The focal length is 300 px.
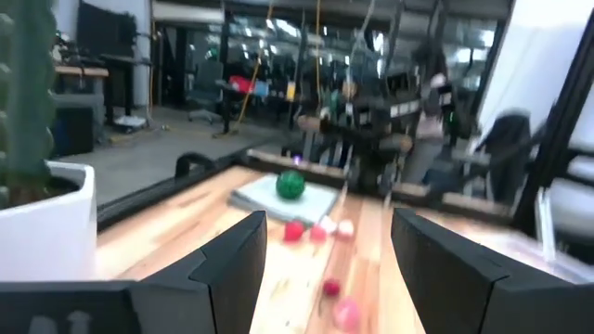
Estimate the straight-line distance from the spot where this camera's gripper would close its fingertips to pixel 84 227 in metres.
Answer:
0.24

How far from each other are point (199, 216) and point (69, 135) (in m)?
3.23

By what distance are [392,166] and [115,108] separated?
4.06m

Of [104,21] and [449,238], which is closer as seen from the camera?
[449,238]

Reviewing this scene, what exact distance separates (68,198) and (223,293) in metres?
0.23

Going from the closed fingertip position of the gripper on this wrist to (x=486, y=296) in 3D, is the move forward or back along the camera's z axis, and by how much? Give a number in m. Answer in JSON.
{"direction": "back", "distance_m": 0.050}

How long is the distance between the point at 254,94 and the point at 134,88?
5.561 ft

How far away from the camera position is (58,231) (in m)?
0.23

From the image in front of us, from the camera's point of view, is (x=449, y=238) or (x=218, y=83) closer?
(x=449, y=238)

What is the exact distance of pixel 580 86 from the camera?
594mm

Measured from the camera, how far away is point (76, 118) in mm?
2952

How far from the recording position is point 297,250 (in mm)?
469

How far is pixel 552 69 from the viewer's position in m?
3.42

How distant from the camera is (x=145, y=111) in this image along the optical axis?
14.039 feet

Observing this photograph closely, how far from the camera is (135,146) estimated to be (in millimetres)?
3574

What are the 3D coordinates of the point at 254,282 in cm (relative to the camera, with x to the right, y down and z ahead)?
(-1.3, 3.3, 8.8)

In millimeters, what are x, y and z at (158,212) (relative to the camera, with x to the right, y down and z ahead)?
(-243, 74, 514)

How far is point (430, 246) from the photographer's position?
7.9 cm

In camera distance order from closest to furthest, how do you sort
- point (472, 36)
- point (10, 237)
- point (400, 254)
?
point (400, 254) < point (10, 237) < point (472, 36)

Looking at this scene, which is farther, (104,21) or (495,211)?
(104,21)

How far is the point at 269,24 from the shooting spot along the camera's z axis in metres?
4.45

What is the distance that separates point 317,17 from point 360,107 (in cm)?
426.5

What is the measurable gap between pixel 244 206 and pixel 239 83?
3.94 meters

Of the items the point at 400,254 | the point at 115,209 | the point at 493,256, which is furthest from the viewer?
the point at 115,209

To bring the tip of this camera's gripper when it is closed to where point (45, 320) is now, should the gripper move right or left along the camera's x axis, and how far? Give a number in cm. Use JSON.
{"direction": "left", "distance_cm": 4.1}

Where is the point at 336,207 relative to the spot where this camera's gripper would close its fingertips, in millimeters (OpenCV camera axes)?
(70, 63, 553)

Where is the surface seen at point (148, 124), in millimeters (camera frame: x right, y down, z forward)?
(-2085, -620, 4102)
